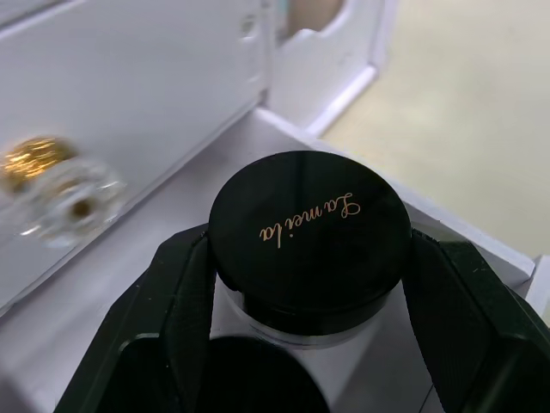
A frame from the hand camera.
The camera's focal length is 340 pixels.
### Does the black compact at pixel (309, 231) measure less than 1 inch from side to side? Yes or no?
No.

